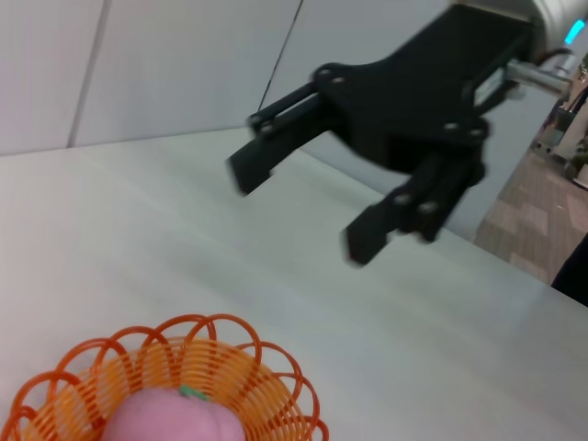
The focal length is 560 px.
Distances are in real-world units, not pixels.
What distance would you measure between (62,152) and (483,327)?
0.441 m

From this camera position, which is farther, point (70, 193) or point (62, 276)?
point (70, 193)

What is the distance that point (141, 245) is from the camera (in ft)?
1.448

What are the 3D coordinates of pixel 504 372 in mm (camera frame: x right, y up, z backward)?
(191, -132, -497)

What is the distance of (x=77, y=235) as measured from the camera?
0.419 meters

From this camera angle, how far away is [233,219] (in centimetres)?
55.0

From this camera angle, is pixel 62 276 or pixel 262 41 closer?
pixel 62 276

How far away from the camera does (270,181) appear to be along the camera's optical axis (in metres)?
0.685

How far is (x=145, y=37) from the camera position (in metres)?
0.552

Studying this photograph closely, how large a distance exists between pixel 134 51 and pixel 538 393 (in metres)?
0.487

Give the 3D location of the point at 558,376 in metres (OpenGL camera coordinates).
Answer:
(0.255, -0.145, -0.533)

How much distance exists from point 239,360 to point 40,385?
0.101m

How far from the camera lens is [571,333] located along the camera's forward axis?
2.097 ft

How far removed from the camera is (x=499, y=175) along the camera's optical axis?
2.500 feet

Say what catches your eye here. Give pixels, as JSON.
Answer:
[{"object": "peach", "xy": [175, 419]}, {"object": "basket", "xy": [275, 370]}]

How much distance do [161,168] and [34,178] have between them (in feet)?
0.475

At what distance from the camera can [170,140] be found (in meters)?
0.673

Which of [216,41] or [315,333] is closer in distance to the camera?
[315,333]
